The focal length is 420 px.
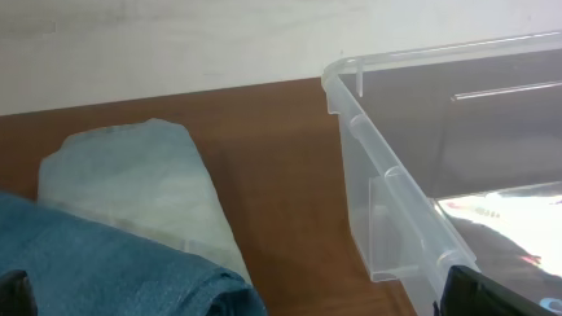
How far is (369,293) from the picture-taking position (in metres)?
0.303

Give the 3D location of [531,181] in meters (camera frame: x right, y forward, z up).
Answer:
(0.212, 0.378, -0.020)

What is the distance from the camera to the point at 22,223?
25.7cm

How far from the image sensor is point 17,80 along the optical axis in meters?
0.577

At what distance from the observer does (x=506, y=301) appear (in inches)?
3.14

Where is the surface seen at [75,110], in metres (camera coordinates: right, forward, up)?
(-0.305, 0.596, 0.070)

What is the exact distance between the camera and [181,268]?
0.682 ft

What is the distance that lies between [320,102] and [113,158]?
28.6 cm

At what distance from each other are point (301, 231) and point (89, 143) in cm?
20.8

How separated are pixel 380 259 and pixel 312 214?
0.090 m

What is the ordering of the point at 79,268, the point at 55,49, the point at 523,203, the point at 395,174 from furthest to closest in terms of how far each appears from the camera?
the point at 55,49 > the point at 523,203 > the point at 79,268 > the point at 395,174

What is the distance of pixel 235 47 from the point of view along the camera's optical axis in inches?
23.12

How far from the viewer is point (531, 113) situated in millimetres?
340

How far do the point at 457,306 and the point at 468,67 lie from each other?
256mm

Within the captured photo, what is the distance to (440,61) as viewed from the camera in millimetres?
311

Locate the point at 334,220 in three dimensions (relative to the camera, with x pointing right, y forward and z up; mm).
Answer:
(44, 365, -53)

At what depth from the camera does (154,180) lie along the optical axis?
34.8cm

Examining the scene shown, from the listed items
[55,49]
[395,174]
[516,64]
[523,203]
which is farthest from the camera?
[55,49]

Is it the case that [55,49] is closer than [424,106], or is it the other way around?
[424,106]

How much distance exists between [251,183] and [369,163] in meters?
0.203

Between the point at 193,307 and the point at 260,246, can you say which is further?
the point at 260,246

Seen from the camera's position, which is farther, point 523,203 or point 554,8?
point 554,8

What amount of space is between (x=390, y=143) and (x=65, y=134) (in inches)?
16.58
